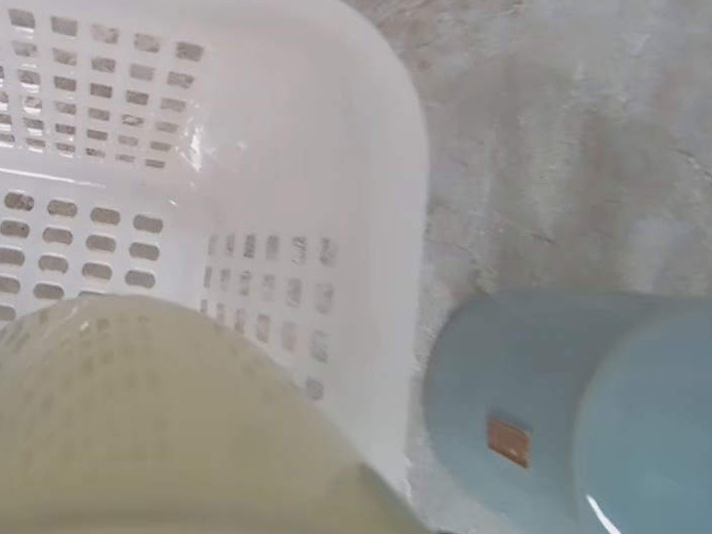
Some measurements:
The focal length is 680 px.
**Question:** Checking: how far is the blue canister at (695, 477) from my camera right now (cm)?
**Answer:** 20.3 centimeters

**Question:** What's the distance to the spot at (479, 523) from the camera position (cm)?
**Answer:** 29.1 centimeters

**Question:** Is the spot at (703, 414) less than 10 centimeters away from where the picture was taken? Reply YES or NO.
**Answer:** NO

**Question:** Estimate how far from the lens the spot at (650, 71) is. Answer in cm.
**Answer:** 31.1 centimeters

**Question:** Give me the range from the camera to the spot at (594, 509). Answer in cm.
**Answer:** 20.4 centimeters

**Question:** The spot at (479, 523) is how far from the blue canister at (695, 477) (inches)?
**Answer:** 4.1 inches

